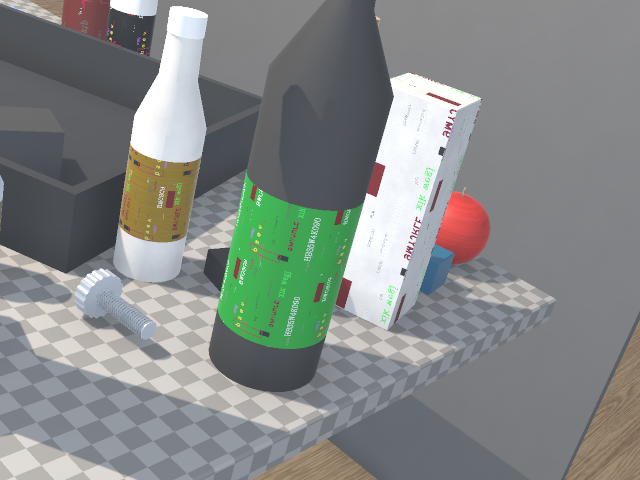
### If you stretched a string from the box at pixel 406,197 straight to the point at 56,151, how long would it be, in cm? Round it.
37

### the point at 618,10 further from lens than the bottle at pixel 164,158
Yes.

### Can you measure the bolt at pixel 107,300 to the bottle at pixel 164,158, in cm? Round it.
12

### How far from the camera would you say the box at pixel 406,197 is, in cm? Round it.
71

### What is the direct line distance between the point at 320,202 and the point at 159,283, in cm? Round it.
23

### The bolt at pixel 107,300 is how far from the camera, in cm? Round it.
66

